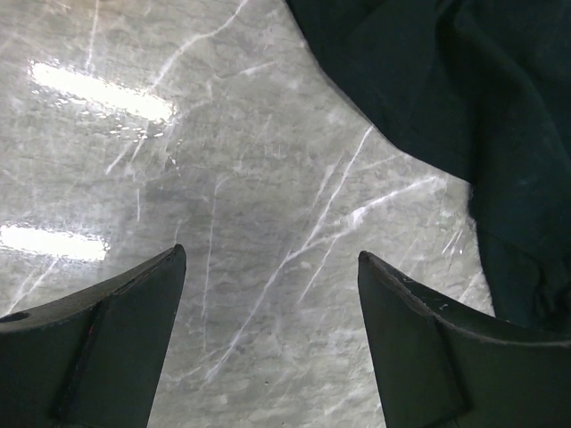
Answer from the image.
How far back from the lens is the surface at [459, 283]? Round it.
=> It's about 33 cm away.
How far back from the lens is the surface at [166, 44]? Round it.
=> It's about 21 cm away.
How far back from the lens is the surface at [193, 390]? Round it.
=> It's about 25 cm away.
